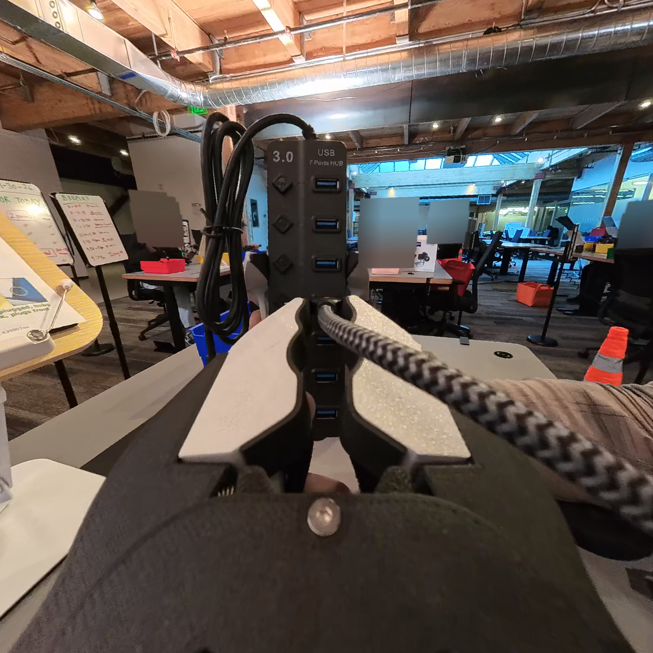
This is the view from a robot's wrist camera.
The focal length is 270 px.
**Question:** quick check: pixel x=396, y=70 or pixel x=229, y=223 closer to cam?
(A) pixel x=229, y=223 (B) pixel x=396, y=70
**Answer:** A

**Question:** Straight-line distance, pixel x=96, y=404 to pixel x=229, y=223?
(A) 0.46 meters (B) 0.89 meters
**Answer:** A

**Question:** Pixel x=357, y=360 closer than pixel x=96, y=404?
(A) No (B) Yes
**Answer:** B

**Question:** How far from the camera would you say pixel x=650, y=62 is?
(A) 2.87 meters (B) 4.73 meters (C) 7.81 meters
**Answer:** A

